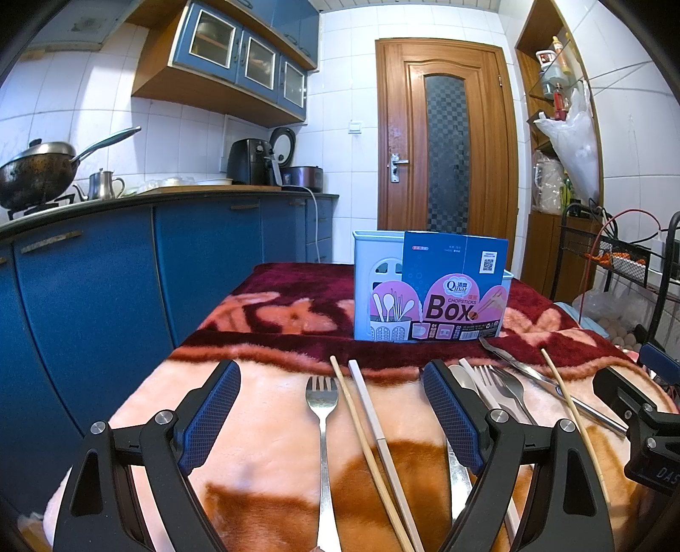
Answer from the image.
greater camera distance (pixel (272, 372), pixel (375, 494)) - pixel (272, 372)
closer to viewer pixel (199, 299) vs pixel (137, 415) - pixel (137, 415)
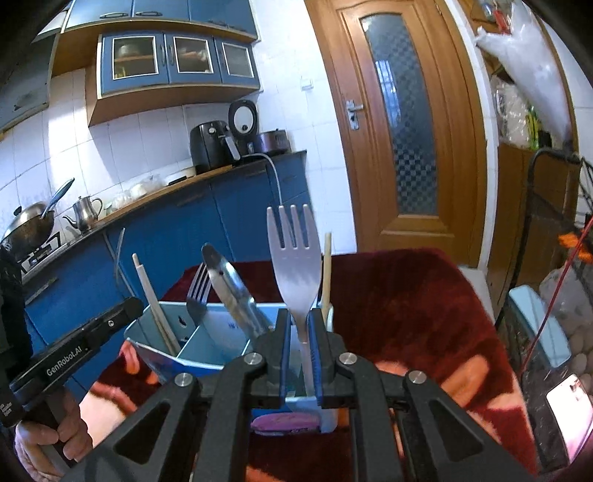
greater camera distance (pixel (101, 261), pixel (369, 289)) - pixel (101, 261)
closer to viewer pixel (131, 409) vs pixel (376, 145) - pixel (131, 409)
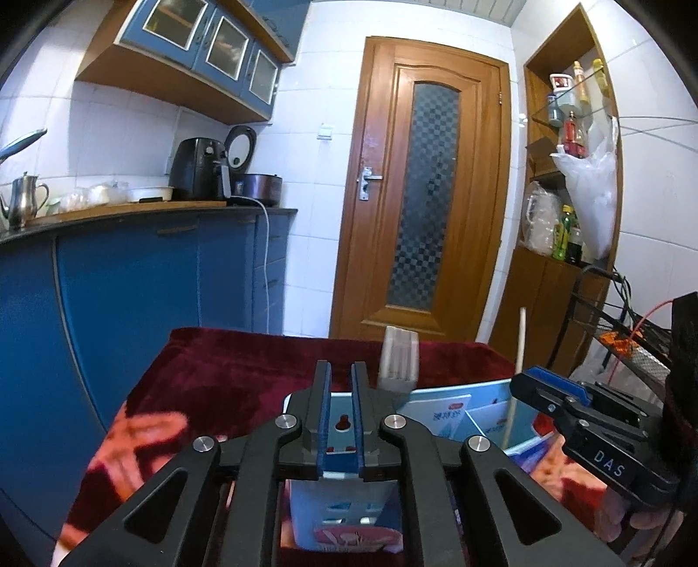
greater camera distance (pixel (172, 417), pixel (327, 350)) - pixel (327, 350)
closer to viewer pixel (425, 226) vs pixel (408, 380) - pixel (408, 380)
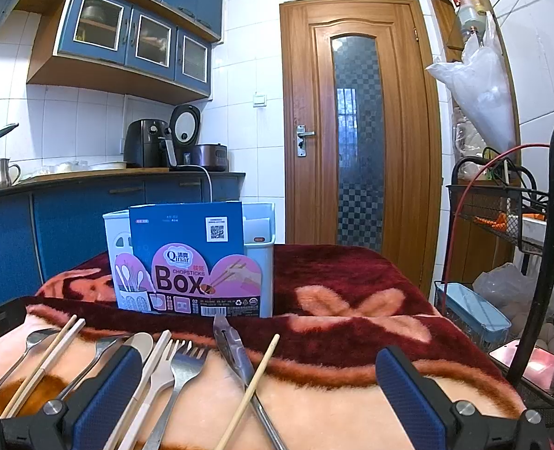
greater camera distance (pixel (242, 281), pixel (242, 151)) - pixel (242, 151)
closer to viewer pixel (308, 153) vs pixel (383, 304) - pixel (383, 304)
